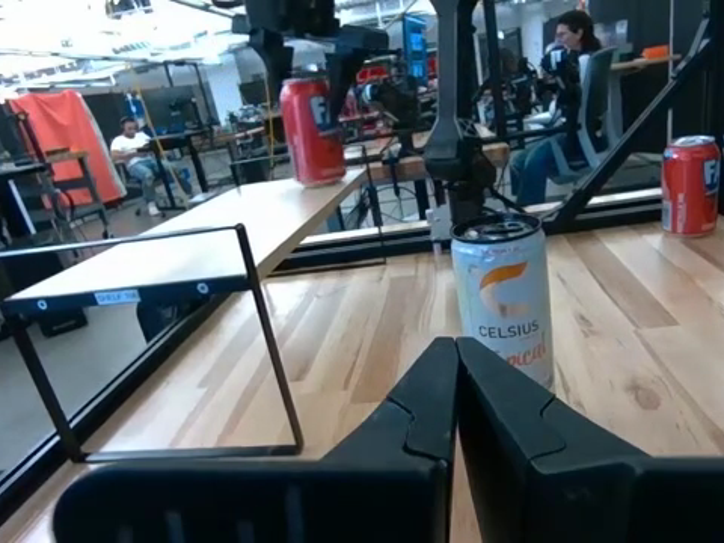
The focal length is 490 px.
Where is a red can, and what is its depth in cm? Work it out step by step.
Position in the image: (314, 134)
Endpoints: (287, 135), (338, 127)
Span in pixels = sqrt((338 - 287)^2 + (135 - 127)^2) = 52 px
Actual span ≈ 6.2 cm
Distance = focal length * actual span / span in pixels = 490 * 6.2 / 52 = 58.4 cm
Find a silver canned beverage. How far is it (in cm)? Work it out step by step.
Position in the image: (498, 254)
Endpoints: (459, 307), (548, 299)
Span in pixels = sqrt((548 - 459)^2 + (307 - 299)^2) = 89 px
Actual span ≈ 5.5 cm
Distance = focal length * actual span / span in pixels = 490 * 5.5 / 89 = 30.3 cm
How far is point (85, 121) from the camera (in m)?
3.73
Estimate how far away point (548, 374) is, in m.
0.33
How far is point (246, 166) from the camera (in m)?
3.83
